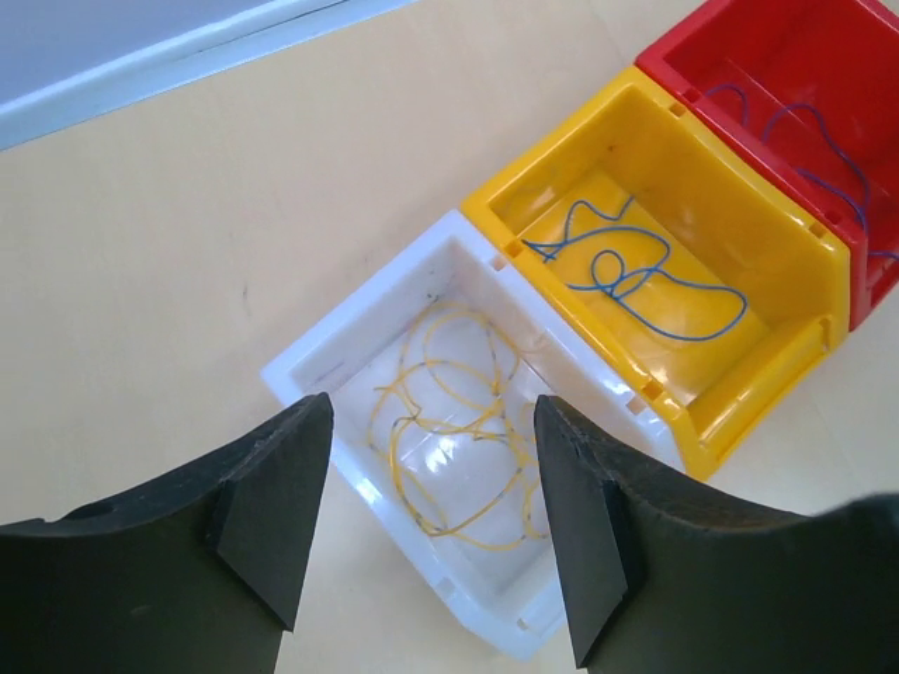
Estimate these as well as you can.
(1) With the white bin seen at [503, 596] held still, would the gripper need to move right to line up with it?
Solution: Yes.
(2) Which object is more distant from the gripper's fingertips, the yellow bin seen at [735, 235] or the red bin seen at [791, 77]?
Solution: The red bin.
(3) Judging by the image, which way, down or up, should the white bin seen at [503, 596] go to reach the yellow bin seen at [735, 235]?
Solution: Up.
